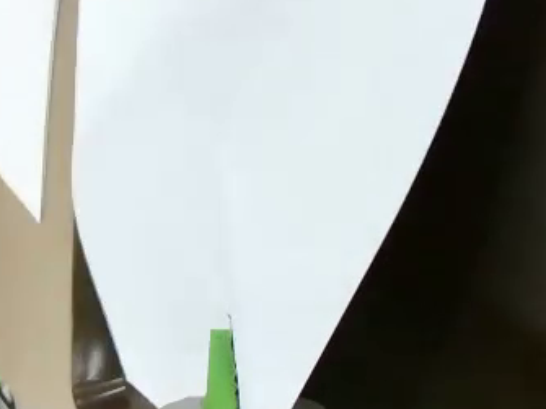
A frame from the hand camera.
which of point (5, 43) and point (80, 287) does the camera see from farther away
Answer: point (5, 43)
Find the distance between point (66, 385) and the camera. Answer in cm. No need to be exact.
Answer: 42
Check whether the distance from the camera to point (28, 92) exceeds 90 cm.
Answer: no
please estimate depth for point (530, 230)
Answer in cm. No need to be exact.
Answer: 15
